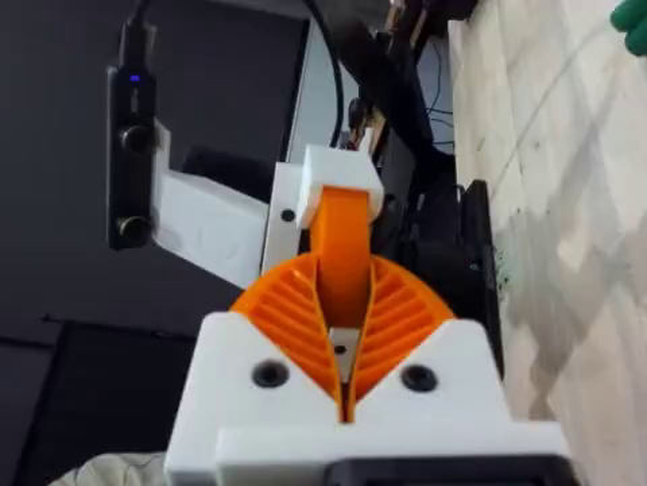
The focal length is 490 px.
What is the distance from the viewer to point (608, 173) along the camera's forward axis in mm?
299

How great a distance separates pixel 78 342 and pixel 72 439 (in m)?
0.344

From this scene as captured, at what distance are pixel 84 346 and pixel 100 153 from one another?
115.1 centimetres

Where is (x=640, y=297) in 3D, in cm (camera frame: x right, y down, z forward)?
(16.7, 2.9, 25.7)

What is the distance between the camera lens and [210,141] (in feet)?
9.224

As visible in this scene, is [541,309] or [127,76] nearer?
[127,76]

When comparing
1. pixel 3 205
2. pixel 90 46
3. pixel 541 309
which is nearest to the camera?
pixel 541 309

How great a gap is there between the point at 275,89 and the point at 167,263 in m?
1.287

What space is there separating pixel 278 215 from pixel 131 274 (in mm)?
2290

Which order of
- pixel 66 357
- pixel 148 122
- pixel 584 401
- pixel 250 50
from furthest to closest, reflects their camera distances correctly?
pixel 250 50, pixel 66 357, pixel 148 122, pixel 584 401

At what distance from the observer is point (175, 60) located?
9.823ft

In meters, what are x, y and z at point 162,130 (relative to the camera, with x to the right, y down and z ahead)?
(-0.105, -0.074, 0.322)

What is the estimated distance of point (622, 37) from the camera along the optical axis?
30.7 cm

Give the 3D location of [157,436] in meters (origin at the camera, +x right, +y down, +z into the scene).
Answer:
(-0.596, 0.693, 1.782)

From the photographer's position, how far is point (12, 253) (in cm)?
235.8

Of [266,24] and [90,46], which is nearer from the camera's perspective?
[90,46]

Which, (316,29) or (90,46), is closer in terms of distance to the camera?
(90,46)

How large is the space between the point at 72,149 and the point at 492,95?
259.0 cm

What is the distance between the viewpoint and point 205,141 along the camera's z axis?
2807 millimetres

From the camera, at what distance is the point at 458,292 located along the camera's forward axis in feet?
1.424

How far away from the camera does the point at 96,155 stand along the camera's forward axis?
259.2cm

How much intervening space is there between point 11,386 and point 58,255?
609 millimetres

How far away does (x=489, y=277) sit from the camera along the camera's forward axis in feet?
1.401
